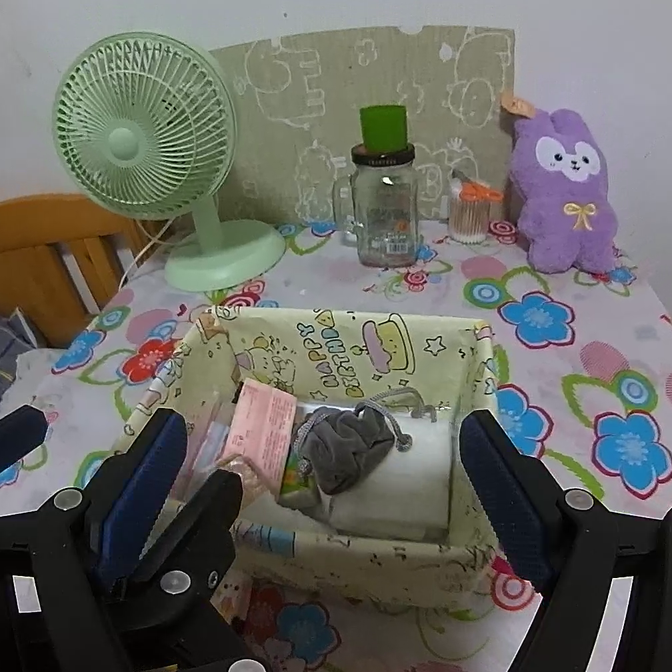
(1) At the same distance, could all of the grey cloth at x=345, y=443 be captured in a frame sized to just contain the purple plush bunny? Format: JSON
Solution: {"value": "yes"}
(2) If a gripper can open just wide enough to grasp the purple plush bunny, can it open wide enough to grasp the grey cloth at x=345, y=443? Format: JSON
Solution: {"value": "yes"}
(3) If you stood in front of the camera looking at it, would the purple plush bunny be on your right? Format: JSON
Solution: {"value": "no"}
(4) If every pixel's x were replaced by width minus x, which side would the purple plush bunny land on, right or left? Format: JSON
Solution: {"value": "left"}
